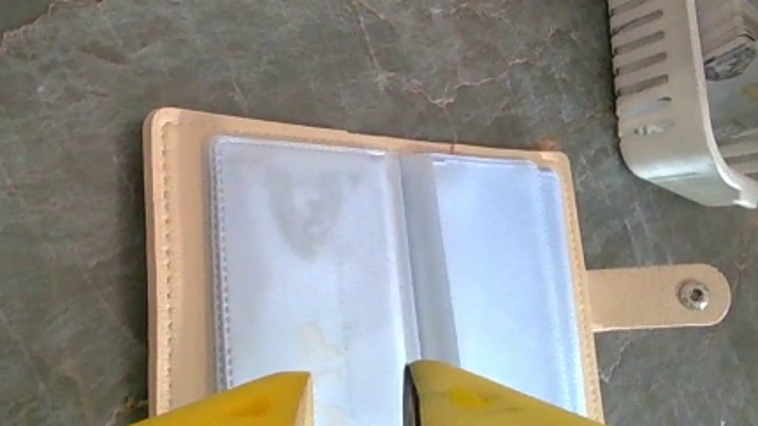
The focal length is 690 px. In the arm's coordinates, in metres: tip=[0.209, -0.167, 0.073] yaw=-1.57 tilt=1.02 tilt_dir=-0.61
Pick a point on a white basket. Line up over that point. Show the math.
White basket: at (669, 146)
Where the gripper would land: (161, 392)
Offset right in the picture ≈ 0.194 m
Offset up in the picture ≈ 0.085 m
Picture right, in the arm's axes = (cos(yaw), sin(yaw)) = (cos(-1.57), sin(-1.57)) = (0.001, -1.000)
Picture up, in the arm's axes = (-sin(yaw), cos(yaw)) = (1.000, 0.001)
Move = offset right · picture right + offset up · picture up = 0.194 · (0.001, -1.000) + 0.085 · (1.000, 0.001) = (0.085, -0.194) m
Goal = tip + move = (0.209, -0.167) + (0.085, -0.194) = (0.294, -0.361) m
Length of the move = √(0.085² + (-0.194)²) = 0.212 m
Already lined up (within 0.02 m)? 0.212 ≥ 0.02, so no
